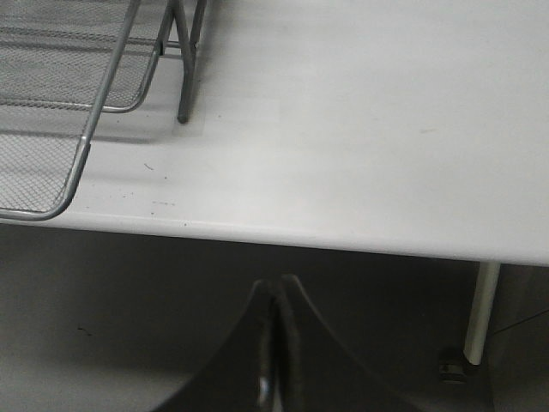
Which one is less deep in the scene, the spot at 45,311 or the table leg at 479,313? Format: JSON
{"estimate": "table leg at 479,313"}

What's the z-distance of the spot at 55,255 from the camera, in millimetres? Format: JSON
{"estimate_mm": 1160}

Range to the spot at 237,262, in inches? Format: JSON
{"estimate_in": 41.8}

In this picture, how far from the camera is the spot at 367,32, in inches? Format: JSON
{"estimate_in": 19.2}

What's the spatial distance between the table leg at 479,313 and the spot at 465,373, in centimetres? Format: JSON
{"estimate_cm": 21.3}

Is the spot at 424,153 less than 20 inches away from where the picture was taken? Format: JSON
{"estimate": true}

